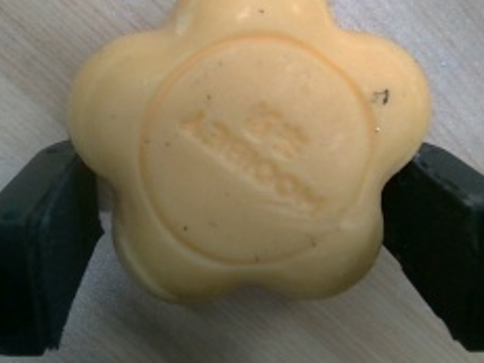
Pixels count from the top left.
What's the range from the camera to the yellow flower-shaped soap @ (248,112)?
6.5 centimeters.
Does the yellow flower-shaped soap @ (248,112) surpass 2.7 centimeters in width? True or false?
True.
